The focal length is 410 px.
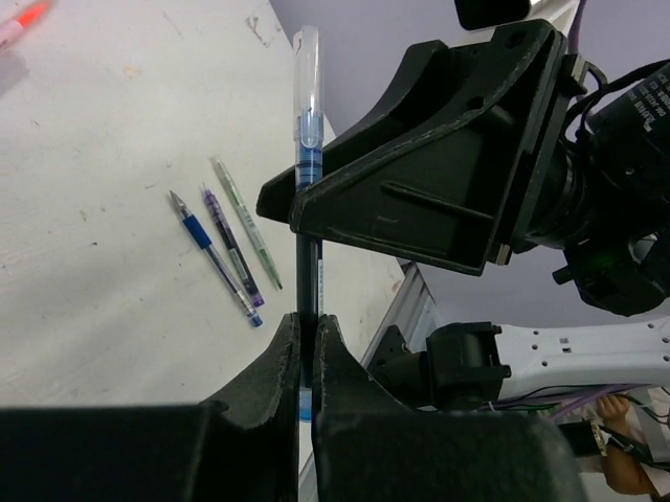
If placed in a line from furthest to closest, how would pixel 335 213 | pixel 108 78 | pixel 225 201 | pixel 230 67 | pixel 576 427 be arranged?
pixel 576 427 > pixel 230 67 > pixel 225 201 > pixel 108 78 > pixel 335 213

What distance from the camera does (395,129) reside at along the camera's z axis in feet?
0.595

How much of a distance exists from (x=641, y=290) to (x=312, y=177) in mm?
218

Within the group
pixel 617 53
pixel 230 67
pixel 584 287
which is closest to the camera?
pixel 584 287

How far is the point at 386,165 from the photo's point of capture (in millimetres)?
147

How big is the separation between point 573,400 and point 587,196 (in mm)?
314

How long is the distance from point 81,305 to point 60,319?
0.015 m

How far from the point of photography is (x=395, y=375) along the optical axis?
1.539 ft

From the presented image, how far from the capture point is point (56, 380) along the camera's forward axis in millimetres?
226

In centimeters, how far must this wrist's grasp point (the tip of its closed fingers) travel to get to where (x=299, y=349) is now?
4.3

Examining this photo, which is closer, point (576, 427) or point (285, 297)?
point (285, 297)

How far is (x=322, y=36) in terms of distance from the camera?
2.184 feet

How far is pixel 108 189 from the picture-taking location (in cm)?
29.3

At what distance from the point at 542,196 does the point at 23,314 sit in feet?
0.926

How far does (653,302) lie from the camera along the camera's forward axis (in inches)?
9.62

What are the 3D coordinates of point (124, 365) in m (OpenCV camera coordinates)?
(-0.140, 0.072, 0.261)

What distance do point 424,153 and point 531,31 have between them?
0.203 feet

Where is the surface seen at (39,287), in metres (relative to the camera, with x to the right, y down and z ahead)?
(-0.176, 0.019, 0.235)

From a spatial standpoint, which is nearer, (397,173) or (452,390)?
(397,173)

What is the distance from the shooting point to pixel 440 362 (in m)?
0.432

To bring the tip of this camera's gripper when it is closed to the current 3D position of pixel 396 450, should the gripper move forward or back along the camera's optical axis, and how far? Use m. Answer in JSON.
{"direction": "back", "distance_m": 0.117}

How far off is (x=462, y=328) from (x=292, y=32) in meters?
0.552

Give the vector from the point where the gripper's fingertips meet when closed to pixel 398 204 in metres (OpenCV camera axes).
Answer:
(0.029, -0.043, 0.004)

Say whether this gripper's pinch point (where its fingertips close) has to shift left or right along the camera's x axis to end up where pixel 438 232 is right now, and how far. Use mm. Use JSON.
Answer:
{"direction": "right", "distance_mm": 47}

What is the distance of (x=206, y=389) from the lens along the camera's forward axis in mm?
307

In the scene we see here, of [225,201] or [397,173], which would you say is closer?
[397,173]

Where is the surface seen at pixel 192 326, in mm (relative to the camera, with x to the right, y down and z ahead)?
(-115, 56, 314)
